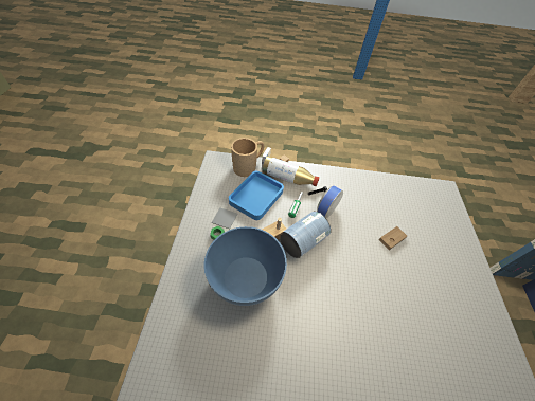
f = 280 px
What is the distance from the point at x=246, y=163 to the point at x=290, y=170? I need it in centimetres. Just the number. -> 12.9
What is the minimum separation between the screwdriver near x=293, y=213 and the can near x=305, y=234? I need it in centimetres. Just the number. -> 3.2
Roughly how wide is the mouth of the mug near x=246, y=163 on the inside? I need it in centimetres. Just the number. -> 6.6
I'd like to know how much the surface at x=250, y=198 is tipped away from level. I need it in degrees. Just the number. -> 0
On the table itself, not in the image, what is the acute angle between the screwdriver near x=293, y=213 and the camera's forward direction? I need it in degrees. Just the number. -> 18
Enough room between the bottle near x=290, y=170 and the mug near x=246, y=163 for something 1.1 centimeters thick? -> yes
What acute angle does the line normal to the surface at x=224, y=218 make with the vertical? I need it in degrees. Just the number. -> 0
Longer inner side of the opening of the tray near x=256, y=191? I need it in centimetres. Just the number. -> 12.6
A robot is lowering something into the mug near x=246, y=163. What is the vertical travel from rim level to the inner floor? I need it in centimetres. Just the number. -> 8.7
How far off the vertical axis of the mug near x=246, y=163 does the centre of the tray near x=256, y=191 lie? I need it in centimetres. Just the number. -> 11.7
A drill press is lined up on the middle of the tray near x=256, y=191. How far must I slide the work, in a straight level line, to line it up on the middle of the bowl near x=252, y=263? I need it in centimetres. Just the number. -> 24.4
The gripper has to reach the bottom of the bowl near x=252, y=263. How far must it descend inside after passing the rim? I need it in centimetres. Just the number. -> 8.1
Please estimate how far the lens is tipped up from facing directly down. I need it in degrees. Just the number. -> 38
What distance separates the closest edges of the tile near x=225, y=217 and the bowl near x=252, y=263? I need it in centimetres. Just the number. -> 7.3
